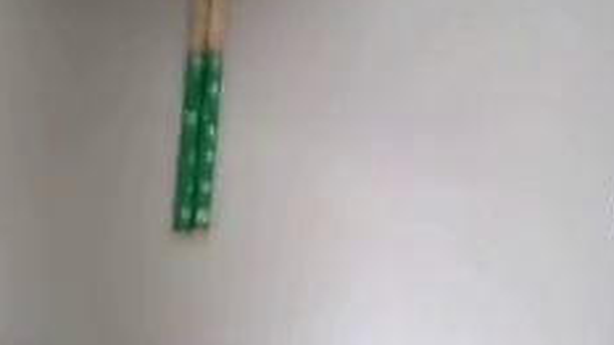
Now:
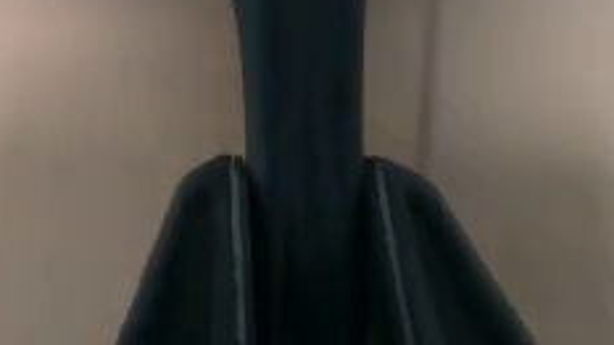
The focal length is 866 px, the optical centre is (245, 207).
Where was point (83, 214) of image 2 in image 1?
out of view
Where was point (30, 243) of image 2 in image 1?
out of view
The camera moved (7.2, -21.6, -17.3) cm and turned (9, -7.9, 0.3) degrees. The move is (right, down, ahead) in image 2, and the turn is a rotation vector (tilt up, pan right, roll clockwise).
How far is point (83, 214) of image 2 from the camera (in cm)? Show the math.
Same point in image 1: out of view, so can't triangulate
Estimated depth ≈ 15.7 cm
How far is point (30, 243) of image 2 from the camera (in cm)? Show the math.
Same point in image 1: out of view, so can't triangulate
Estimated depth ≈ 15.6 cm
